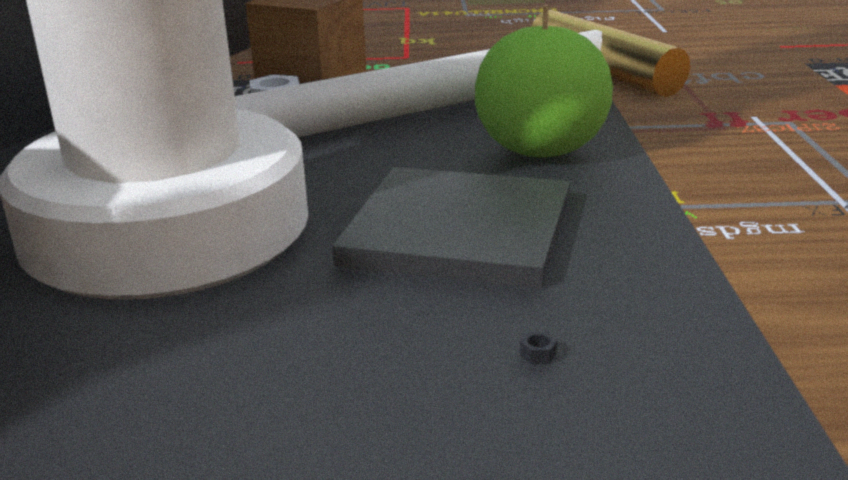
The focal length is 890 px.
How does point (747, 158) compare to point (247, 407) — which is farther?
point (747, 158)

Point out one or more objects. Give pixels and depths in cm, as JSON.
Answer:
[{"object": "block", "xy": [307, 38], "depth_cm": 48.9}]

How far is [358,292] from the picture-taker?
304mm

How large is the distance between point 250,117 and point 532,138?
0.392 ft

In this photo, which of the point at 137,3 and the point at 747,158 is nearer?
the point at 137,3

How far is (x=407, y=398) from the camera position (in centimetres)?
25.1

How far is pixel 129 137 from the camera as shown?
298mm

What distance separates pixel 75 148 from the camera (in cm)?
30.5

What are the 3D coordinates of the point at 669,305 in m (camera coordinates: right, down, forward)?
(0.080, 0.021, 0.291)

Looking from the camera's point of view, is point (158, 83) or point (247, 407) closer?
point (247, 407)

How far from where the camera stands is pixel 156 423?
24.4 centimetres

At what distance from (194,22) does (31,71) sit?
192 millimetres

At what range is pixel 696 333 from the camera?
0.906 feet

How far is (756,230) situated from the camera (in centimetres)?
33.8

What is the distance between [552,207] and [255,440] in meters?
0.155

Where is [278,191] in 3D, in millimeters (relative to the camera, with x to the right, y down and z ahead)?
(-51, -17, 315)

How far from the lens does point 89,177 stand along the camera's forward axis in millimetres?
308

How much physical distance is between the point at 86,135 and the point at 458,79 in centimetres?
21.4
